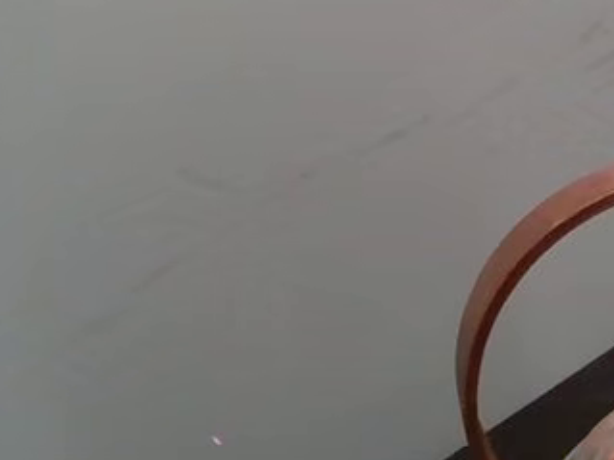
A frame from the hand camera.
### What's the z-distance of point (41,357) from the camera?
421 millimetres

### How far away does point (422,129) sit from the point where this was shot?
410 millimetres

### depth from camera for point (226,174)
402 millimetres

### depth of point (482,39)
400 millimetres

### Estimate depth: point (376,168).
414 millimetres

